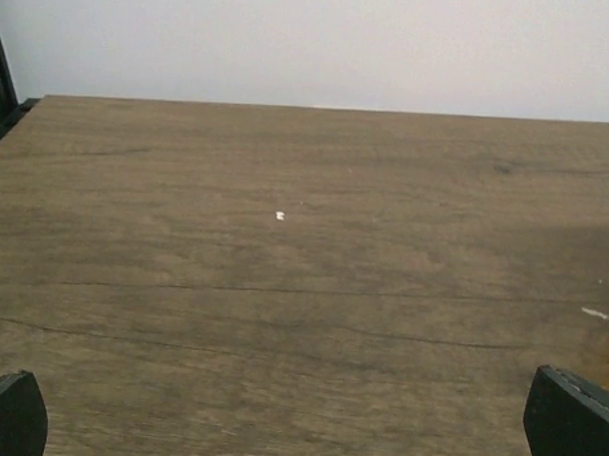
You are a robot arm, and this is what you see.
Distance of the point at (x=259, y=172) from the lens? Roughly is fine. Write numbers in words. Thirty-seven centimetres.
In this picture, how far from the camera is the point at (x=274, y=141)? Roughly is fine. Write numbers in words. Forty centimetres.
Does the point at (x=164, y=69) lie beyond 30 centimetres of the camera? Yes.
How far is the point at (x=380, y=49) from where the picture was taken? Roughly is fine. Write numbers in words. Forty-six centimetres.
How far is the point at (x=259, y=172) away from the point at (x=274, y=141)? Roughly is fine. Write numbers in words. Five centimetres.
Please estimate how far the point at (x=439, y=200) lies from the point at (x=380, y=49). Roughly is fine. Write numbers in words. Eighteen centimetres.
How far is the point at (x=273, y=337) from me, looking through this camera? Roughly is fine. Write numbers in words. Twenty-five centimetres.
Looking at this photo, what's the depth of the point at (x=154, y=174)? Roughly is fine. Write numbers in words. Thirty-six centimetres.
